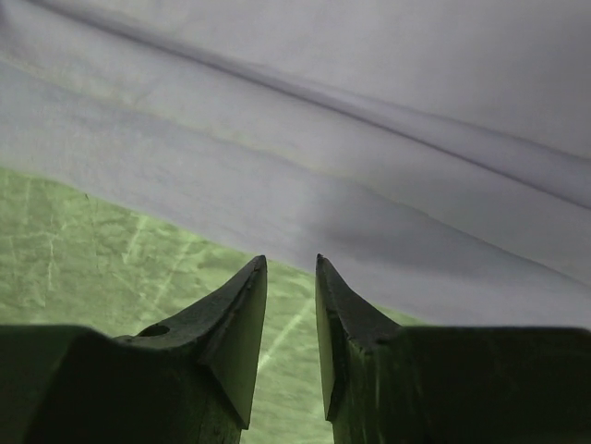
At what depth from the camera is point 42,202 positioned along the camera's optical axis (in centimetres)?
21.8

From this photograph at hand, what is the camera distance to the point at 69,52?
16.7 cm

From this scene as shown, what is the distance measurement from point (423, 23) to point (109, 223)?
0.192m

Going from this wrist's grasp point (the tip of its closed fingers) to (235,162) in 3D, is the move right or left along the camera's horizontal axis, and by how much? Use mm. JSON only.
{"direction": "left", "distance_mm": 27}

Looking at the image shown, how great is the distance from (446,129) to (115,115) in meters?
0.153

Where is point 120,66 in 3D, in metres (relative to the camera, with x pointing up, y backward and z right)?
(0.071, -0.165, -0.084)

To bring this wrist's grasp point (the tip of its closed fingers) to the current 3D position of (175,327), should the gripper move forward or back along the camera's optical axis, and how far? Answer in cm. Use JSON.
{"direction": "back", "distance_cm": 7.2}

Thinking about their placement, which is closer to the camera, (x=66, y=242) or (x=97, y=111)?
(x=97, y=111)

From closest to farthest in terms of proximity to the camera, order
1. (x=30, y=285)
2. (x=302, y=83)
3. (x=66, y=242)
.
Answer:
(x=302, y=83) < (x=66, y=242) < (x=30, y=285)

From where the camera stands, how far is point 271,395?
247 millimetres

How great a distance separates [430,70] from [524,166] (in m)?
0.054

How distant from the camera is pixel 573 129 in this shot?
0.135 metres

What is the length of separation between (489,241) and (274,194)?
10.1cm

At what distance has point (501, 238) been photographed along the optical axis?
0.160 metres

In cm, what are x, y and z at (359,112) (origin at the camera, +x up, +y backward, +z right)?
(4.5, -15.1, 2.4)

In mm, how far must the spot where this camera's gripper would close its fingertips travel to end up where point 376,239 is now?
49

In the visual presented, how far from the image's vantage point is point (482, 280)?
171 mm

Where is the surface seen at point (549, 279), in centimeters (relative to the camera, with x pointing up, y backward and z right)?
(-2.7, -16.3, 11.2)

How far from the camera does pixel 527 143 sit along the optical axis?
0.141 meters

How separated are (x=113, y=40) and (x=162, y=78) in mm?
27

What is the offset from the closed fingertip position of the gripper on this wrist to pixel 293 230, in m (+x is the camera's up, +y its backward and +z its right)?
(0.013, -0.035, 0.000)

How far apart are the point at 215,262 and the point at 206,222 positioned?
26mm

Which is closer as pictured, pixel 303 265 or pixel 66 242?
pixel 303 265

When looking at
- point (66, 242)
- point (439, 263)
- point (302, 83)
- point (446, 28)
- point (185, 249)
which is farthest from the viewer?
point (66, 242)

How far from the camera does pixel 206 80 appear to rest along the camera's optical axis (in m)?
0.160

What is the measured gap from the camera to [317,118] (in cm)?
15.6

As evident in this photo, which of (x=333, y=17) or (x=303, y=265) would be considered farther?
(x=303, y=265)
